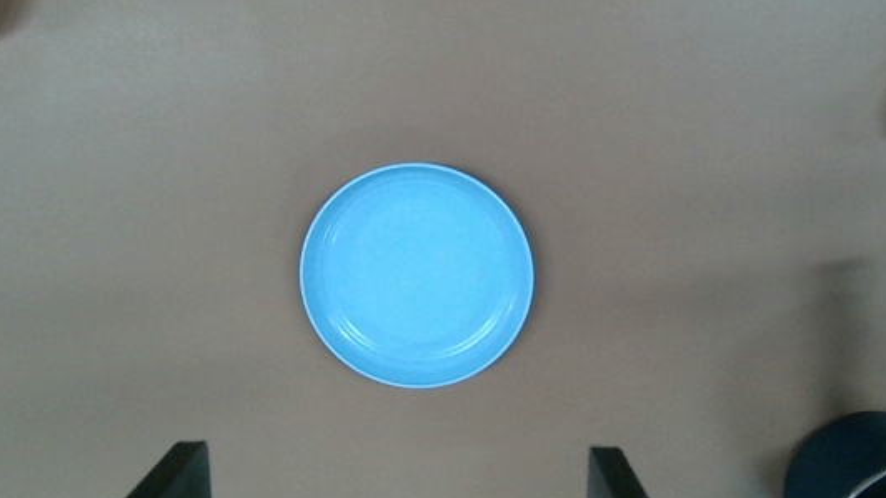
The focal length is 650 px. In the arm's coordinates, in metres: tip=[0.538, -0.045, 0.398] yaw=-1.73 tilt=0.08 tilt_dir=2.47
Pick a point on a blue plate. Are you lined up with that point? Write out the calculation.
Blue plate: pixel (418, 275)
Where the gripper would land: (447, 211)
Offset right in the picture ≈ -0.026 m
Offset up in the picture ≈ -0.056 m
Picture right, in the arm's axes = (cos(yaw), sin(yaw)) = (cos(-1.73), sin(-1.73)) = (-0.159, -0.987)
Picture up, in the arm's axes = (-sin(yaw), cos(yaw)) = (0.987, -0.159)
Move = offset right × picture right + offset up × picture up = -0.026 × (-0.159, -0.987) + (-0.056) × (0.987, -0.159) = (-0.051, 0.035) m
New position = tip + move = (0.538, -0.045) + (-0.051, 0.035) = (0.487, -0.010) m
Distance to move = √((-0.051)² + 0.035²) = 0.062 m
Lined up (within 0.02 m)? 0.062 ≥ 0.02, so no
